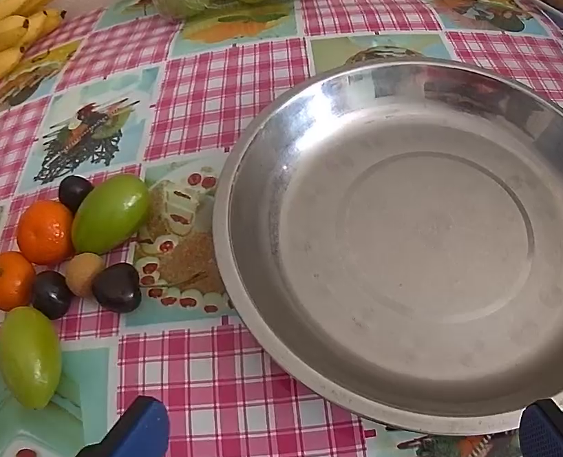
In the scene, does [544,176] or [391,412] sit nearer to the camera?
[391,412]

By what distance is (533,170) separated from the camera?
237 millimetres

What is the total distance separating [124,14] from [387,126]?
375 mm

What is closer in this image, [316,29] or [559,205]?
[559,205]

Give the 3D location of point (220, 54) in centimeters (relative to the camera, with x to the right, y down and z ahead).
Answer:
(-5.6, -15.2, 34.6)

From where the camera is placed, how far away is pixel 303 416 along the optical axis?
179mm

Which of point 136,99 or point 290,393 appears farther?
point 136,99

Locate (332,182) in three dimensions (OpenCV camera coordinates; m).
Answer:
(0.030, -0.028, 0.251)

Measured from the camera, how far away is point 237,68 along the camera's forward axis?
1.085ft

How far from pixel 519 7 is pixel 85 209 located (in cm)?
45.7

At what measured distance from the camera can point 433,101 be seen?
10.55 inches

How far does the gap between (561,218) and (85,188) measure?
29.8 centimetres

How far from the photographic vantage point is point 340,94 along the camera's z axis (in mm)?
263

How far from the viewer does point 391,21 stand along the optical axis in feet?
1.135

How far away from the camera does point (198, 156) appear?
0.917 ft

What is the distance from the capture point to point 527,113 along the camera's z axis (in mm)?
239

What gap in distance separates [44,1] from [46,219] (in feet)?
1.282

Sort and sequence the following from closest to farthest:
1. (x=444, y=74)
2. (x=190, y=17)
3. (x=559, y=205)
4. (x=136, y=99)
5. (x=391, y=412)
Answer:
(x=391, y=412) < (x=559, y=205) < (x=444, y=74) < (x=136, y=99) < (x=190, y=17)

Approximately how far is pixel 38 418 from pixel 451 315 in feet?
0.764

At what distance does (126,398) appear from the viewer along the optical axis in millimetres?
195

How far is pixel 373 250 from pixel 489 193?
0.084 metres

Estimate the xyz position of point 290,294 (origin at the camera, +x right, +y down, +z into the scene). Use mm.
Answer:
(5, 33, 211)

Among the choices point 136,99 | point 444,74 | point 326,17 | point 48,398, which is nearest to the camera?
point 48,398
